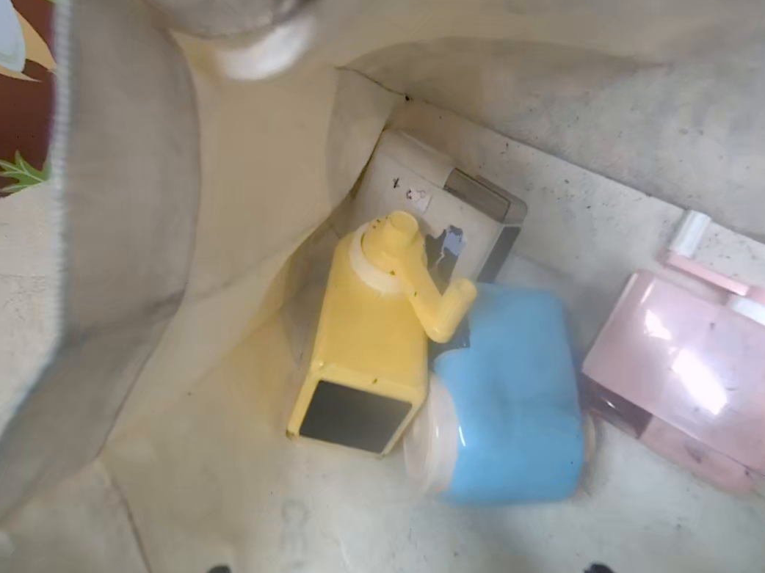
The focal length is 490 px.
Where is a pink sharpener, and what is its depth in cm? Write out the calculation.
Pixel: (705, 367)
Opposite edges: (655, 452), (749, 286)
Size in the image = √((749 − 655)² + (452 − 286)²) = 191 px
Real size ≈ 7.6 cm
Depth = focal length × real size / size in the image = 490 × 7.6 / 191 = 19.5 cm
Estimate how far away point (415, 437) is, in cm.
18.8
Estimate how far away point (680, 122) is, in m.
0.191
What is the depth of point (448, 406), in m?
0.179
